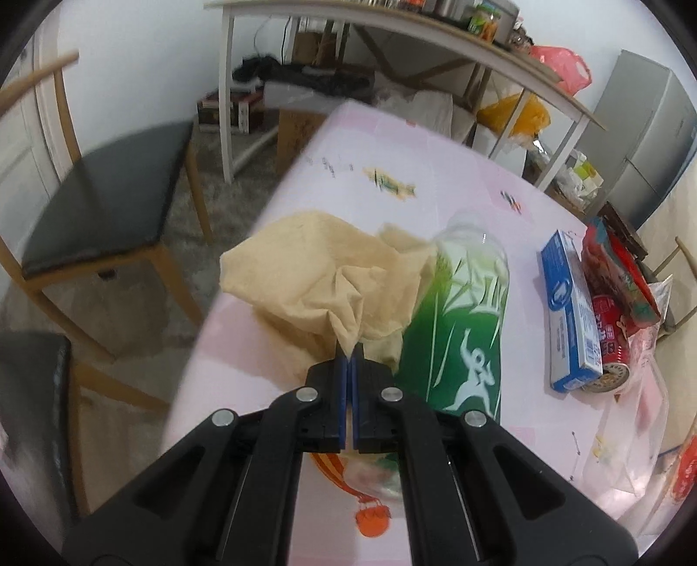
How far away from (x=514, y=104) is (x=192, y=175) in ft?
5.34

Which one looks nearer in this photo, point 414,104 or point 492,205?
point 492,205

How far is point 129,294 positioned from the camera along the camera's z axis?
0.61 metres

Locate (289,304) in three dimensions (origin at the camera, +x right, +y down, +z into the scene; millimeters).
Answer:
(-23, 10, 99)

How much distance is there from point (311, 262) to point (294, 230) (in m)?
0.02

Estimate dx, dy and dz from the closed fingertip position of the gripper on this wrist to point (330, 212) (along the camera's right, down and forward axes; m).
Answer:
(-0.018, -0.097, 0.118)

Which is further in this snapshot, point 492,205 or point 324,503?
point 492,205

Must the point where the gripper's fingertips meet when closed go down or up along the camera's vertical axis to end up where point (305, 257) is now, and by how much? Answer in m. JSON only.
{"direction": "up", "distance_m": 0.043}

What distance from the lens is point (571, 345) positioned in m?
0.17

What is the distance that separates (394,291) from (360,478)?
0.11 m

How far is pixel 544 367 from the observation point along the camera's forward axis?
19.2 centimetres

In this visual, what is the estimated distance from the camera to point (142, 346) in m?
0.55

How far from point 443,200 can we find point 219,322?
28.6 cm

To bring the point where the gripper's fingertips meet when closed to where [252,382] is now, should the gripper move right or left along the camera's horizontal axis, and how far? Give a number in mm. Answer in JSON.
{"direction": "left", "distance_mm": 58}

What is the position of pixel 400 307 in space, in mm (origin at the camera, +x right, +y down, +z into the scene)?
(22, 13, 117)

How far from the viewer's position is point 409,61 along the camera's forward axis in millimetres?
1164

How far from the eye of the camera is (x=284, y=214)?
239mm

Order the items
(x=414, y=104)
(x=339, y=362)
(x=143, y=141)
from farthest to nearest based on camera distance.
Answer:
(x=414, y=104)
(x=143, y=141)
(x=339, y=362)

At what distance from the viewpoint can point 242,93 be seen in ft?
3.72

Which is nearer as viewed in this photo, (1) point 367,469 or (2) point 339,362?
(2) point 339,362

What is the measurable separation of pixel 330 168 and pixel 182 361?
592mm

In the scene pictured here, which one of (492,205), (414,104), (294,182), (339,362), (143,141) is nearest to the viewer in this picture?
(339,362)

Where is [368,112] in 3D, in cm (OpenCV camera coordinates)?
(3.9, -34.2, 47.9)

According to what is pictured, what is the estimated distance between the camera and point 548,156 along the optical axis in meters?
1.25

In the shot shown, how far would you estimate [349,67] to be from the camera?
1.28 meters

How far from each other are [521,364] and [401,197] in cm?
21.6

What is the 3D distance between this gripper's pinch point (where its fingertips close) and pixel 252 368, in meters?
0.06
